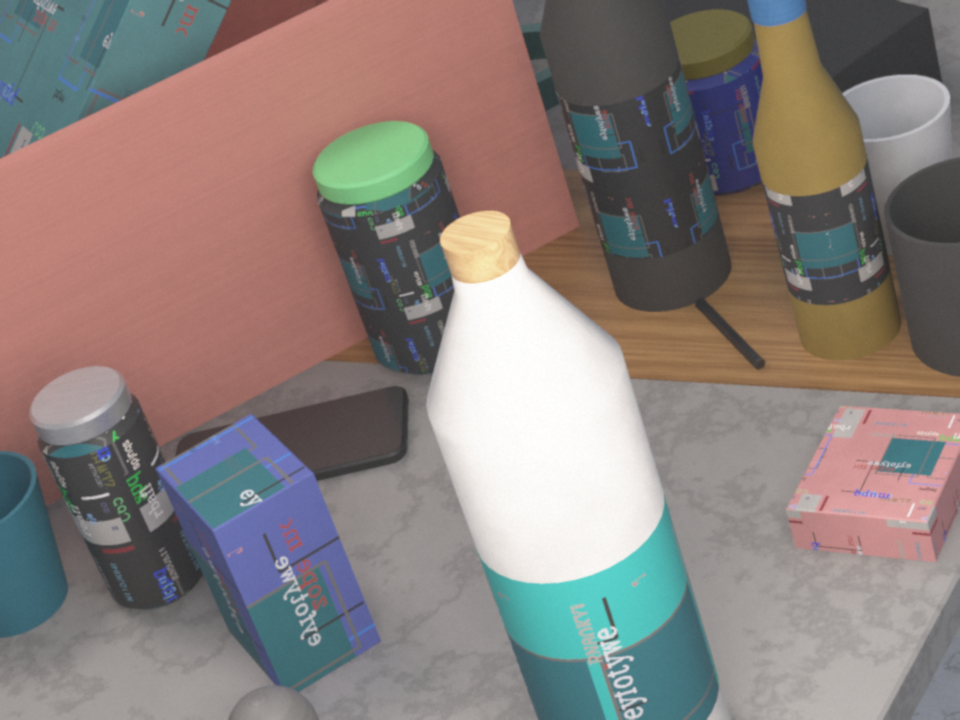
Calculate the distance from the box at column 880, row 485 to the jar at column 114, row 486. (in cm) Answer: They're about 42 centimetres apart.
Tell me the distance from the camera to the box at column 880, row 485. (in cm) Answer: The camera is 119 centimetres from the box at column 880, row 485.
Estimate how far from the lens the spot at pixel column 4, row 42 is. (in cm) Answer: That's 161 centimetres.
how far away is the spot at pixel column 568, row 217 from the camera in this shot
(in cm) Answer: Maybe 152 centimetres.
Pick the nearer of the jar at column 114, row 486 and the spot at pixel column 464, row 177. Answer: The jar at column 114, row 486 is nearer.
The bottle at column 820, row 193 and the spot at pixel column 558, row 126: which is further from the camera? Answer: The spot at pixel column 558, row 126 is the more distant one.
